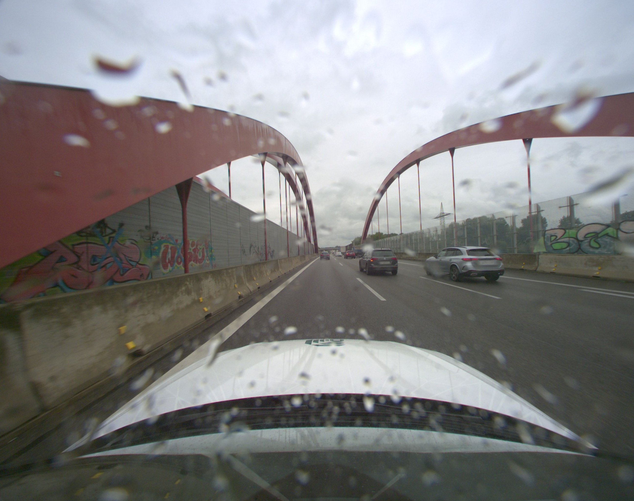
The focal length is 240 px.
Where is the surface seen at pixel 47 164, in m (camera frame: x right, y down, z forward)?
(-3.82, -1.17, 3.31)

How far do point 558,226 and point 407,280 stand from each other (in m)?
10.2

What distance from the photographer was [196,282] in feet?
17.1

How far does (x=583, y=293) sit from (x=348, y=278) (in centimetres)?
869

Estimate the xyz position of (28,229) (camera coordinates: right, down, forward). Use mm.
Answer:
(-3794, -248, 3079)

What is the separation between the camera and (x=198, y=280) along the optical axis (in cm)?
527

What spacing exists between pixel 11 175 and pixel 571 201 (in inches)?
796

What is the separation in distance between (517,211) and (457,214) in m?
10.3

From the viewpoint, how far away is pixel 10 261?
288 cm

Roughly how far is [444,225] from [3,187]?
29898mm

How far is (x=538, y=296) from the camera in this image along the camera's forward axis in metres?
7.27

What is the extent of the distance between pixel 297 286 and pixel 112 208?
7001 mm

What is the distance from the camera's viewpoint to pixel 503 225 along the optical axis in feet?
58.9

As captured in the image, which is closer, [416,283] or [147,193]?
[147,193]

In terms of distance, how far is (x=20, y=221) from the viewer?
117 inches

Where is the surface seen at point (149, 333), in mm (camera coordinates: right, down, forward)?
(-2625, 1271, 3611)

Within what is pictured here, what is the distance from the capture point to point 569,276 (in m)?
11.7

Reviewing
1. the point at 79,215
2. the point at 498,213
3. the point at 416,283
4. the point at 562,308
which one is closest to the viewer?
the point at 79,215

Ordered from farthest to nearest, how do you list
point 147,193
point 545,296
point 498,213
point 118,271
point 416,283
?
point 498,213, point 416,283, point 545,296, point 118,271, point 147,193

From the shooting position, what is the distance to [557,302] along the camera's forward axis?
6.45m

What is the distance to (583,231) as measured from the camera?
486 inches

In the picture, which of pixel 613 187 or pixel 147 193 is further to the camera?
pixel 613 187

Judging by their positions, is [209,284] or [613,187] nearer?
[209,284]
